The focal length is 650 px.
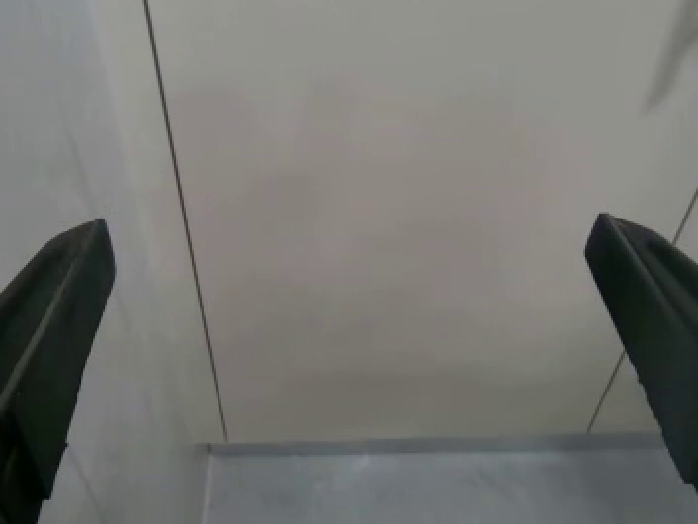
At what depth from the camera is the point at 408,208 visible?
0.487 m

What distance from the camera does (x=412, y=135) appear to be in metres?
0.444

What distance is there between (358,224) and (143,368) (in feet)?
0.639

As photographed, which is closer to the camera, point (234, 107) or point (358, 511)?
point (234, 107)

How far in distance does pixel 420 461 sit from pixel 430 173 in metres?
0.426

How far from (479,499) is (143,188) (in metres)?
0.526

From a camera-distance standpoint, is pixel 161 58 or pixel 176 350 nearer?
pixel 161 58

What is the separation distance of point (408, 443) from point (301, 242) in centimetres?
36.6

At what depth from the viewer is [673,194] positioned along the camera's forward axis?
0.500 m

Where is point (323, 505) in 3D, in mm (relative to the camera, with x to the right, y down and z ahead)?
(-30, 276, 724)

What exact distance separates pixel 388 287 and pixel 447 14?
23.2 centimetres

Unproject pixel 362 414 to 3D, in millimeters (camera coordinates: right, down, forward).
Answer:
(14, 159, 673)

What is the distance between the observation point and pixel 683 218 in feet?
1.700

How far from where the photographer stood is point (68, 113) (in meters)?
0.321

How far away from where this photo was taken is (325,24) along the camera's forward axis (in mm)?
385

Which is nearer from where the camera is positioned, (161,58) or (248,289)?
(161,58)

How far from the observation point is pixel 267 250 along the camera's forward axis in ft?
1.649

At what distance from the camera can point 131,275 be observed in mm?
445

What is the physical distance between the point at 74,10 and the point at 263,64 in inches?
4.47

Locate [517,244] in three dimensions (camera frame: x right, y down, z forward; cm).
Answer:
(13.3, -1.4, 52.1)

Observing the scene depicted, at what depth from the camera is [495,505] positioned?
0.738 m
